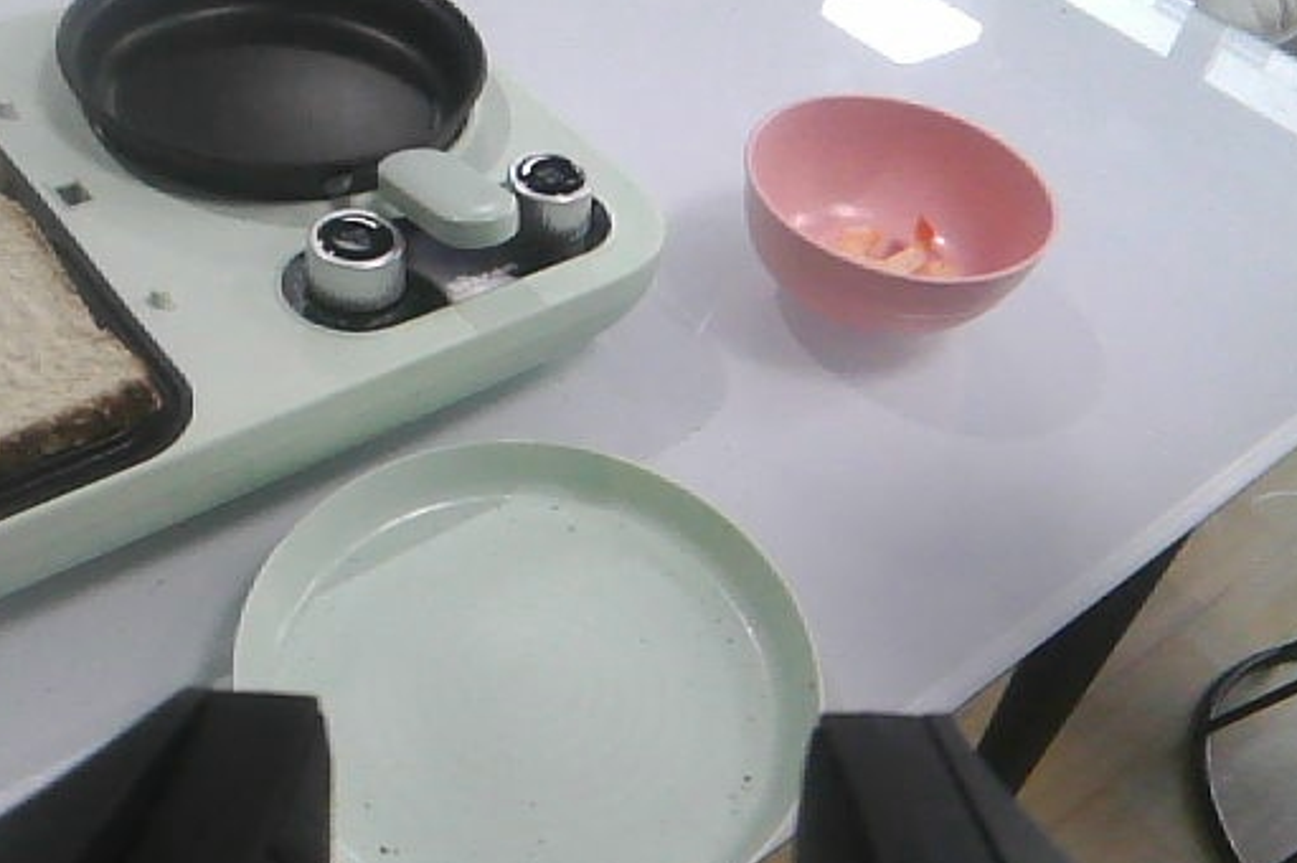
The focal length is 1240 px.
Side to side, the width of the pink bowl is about 13.5cm.
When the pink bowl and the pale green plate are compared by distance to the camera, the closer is the pale green plate.
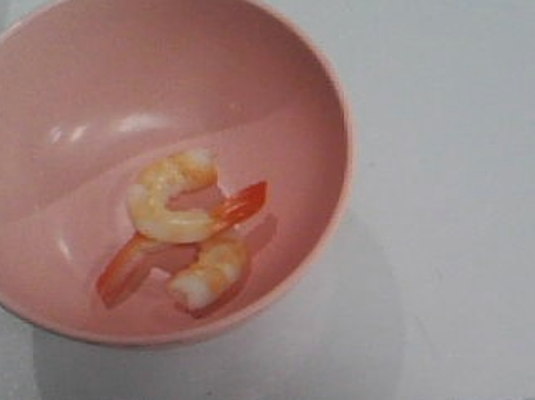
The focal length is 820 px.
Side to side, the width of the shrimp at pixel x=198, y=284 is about 1.7cm.
